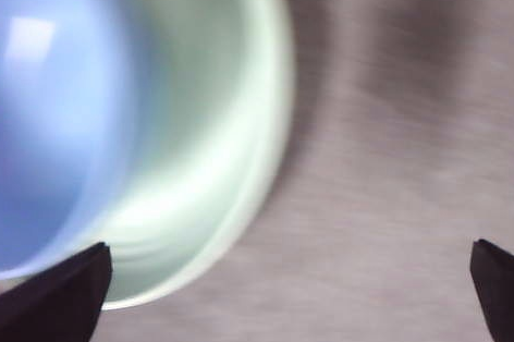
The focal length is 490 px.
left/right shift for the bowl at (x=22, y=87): 13.1 centimeters left
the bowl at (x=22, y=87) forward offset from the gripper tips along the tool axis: 12.8 centimeters
